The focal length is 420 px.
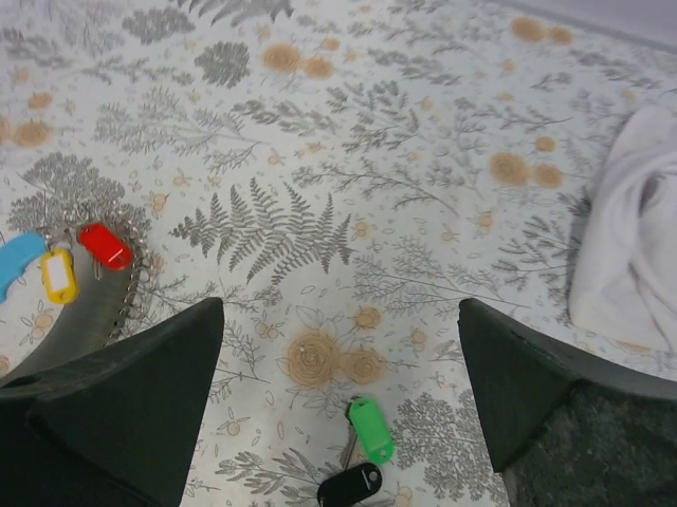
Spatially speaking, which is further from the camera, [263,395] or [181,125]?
[181,125]

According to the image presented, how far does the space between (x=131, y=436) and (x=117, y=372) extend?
1.6 centimetres

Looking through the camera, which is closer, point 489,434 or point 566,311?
point 489,434

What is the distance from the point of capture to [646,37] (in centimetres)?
49.2

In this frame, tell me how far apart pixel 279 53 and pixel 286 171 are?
0.483 feet

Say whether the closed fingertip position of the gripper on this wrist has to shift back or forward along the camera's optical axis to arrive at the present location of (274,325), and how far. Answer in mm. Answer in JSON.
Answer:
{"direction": "forward", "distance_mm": 184}

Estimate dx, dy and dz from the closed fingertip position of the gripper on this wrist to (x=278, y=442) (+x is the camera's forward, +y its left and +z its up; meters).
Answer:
(0.154, 0.046, -0.117)

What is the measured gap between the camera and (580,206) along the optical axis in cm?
39.8

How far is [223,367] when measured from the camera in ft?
1.05

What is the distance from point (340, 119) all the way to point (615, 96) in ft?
1.02

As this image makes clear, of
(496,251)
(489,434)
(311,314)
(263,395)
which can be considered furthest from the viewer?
(496,251)

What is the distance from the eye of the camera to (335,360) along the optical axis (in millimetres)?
328

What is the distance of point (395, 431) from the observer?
0.31m

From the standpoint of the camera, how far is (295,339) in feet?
1.09

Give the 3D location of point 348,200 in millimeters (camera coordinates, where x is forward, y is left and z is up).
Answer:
(379, -6, 53)

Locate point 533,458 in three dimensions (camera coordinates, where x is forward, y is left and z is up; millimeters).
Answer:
(91, -42, -45)

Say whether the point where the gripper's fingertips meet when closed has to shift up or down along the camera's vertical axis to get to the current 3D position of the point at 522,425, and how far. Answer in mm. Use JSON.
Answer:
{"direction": "down", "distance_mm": 21}

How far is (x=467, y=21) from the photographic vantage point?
477 millimetres

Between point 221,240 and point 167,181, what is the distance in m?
0.08

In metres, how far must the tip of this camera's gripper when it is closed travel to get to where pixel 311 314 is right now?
0.19

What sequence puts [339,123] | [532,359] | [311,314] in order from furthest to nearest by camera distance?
[339,123]
[311,314]
[532,359]

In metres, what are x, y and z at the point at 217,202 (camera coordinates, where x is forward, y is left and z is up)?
(0.368, 0.111, 0.050)

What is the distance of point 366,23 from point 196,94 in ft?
0.68

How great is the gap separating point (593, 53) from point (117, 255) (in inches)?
21.63

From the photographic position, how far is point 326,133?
404 millimetres

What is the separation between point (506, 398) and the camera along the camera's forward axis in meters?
0.11
